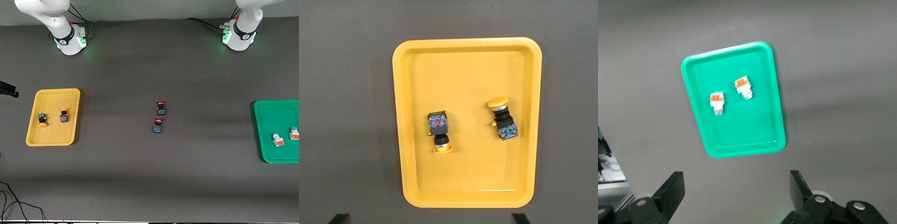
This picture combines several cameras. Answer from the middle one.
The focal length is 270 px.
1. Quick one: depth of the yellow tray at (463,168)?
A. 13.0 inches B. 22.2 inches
B
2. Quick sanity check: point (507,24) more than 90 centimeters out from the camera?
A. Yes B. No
B
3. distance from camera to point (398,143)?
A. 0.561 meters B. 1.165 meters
A
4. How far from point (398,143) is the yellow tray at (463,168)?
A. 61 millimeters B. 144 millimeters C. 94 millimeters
B
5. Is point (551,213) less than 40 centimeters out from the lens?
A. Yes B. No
B
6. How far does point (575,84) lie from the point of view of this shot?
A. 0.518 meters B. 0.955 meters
A
